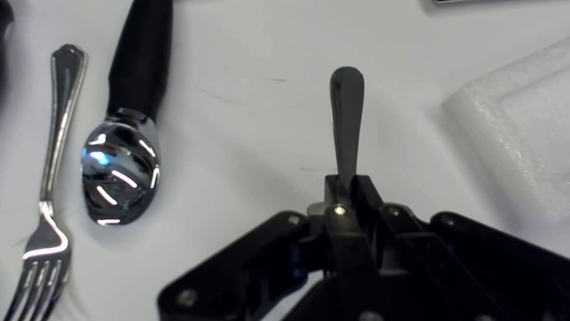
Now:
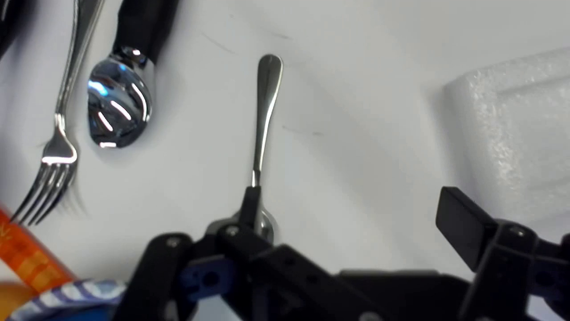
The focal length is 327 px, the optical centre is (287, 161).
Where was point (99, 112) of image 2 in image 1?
[97, 186]
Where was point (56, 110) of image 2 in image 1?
[40, 198]
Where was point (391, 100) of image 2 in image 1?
[398, 124]
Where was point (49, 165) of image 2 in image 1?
[34, 263]
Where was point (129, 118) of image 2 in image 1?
[135, 186]
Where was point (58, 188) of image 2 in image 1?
[49, 291]
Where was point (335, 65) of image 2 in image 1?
hidden
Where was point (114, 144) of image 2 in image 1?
[117, 220]
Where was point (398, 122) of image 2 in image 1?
[411, 144]
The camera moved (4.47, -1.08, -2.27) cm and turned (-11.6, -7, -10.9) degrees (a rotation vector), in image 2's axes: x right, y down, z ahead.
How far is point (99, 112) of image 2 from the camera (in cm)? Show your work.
Match in image 1: (97, 186)
Lens distortion: small
With the camera's turn undone = (97, 186) rotated by (11.6, 7, 10.9) degrees = (150, 89)
Parallax in x = 150 − 99 = 51 px
Pixels from centre = 150 − 287 = -137 px
Depth = (focal length × move right − pixels from centre × move ahead) ÷ parallax = (327 × 4.47 − (-137) × (-2.27)) ÷ 51 = (1461.69 − 310.99) ÷ 51 = 1150.7 ÷ 51 = 22.6 cm
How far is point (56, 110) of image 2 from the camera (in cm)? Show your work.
Match in image 1: (40, 198)
Lens distortion: small
With the camera's turn undone = (40, 198) rotated by (11.6, 7, 10.9) degrees = (99, 91)
Parallax in x = 99 − 56 = 43 px
Pixels from centre = 99 − 287 = -188 px
Depth = (focal length × move right − pixels from centre × move ahead) ÷ parallax = (327 × 4.47 − (-188) × (-2.27)) ÷ 43 = (1461.69 − 426.76) ÷ 43 = 1034.93 ÷ 43 = 24.1 cm
